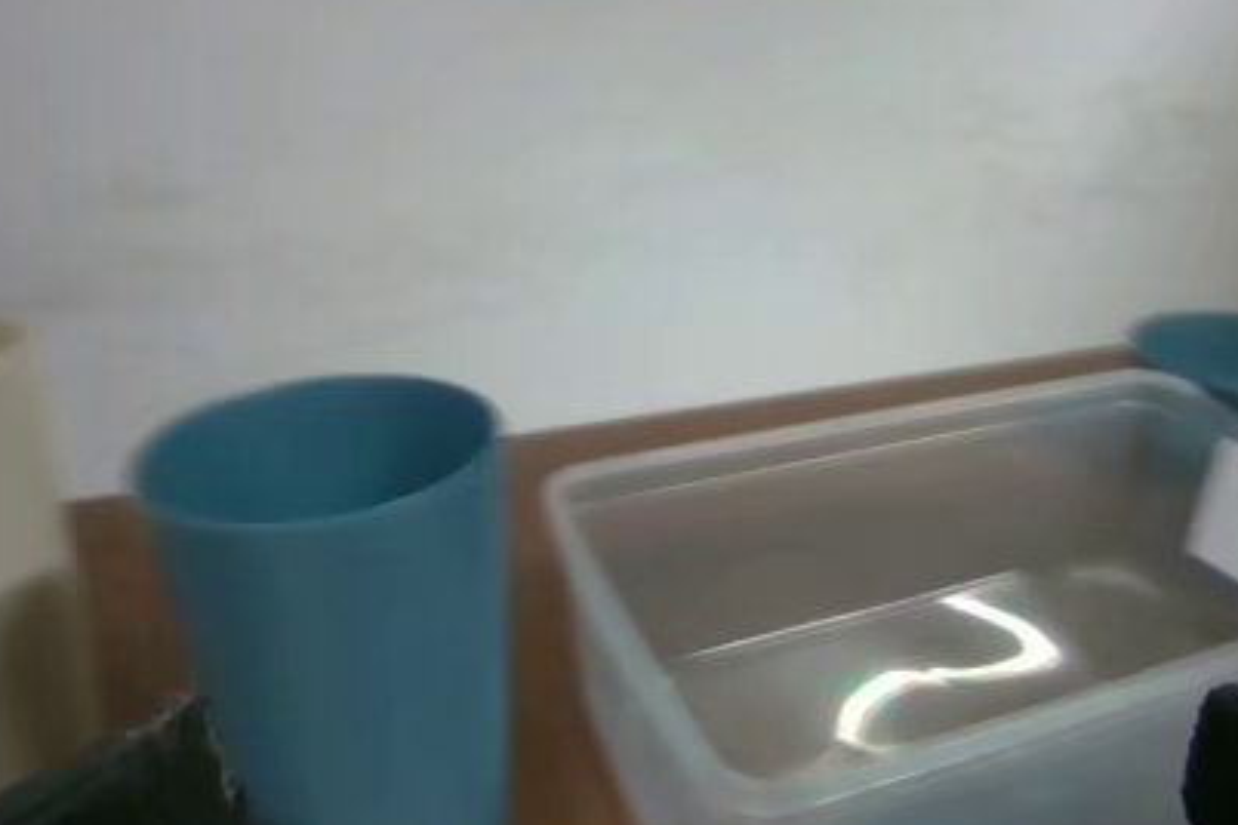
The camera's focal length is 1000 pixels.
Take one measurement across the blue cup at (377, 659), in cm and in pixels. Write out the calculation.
True size: about 7.4 cm
Opposite edges: (195, 666), (506, 655)
Size in the image = sqrt((506 - 195)^2 + (666 - 655)^2) = 311 px
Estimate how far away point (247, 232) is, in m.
0.549
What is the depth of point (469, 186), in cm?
58.7
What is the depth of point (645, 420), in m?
0.683
